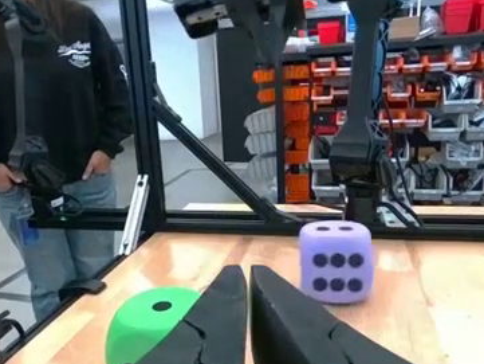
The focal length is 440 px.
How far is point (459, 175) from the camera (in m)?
2.037
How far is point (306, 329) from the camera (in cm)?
7.1
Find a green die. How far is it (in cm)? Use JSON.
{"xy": [148, 316], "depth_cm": 35.5}
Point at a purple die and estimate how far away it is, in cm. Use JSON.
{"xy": [335, 241], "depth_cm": 49.3}
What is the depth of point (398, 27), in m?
1.974
